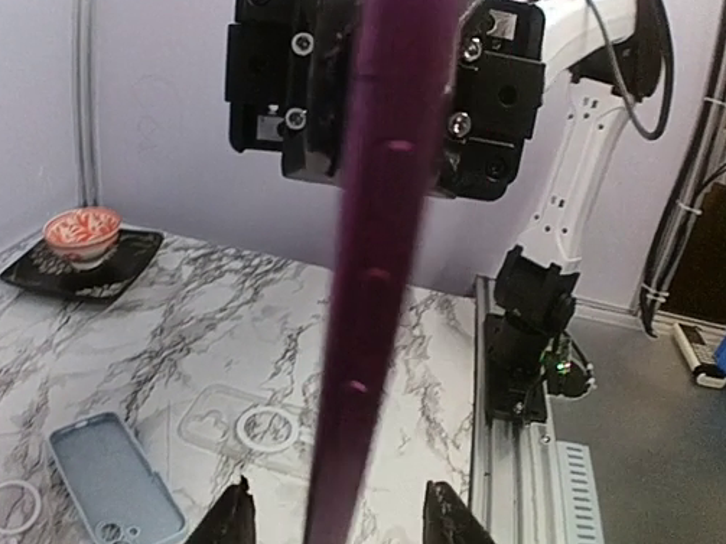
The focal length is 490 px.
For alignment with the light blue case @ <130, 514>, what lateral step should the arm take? 16 cm left.
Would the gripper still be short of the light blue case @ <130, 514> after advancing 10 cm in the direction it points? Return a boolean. True
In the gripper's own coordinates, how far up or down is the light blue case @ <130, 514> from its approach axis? 23 cm down.
